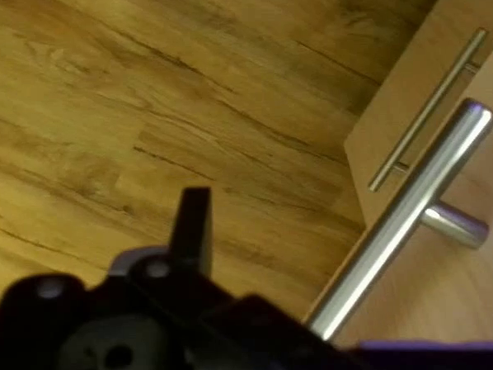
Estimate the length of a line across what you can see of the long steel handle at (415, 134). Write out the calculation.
Real span ≈ 20.5 cm
Edges: (377, 190), (487, 33)
Span in the image = √((487 - 377)² + (190 - 33)²) = 192 px
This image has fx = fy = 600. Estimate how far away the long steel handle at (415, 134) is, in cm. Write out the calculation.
Distance from the camera = focal length × real span / span in the image = 600 × 20.5 / 192 = 64.1 cm
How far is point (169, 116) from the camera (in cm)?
100.7
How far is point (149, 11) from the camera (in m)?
0.938
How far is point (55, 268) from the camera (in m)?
1.124
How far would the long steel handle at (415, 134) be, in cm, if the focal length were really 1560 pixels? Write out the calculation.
Distance from the camera = focal length × real span / span in the image = 1560 × 20.5 / 192 = 166.6 cm
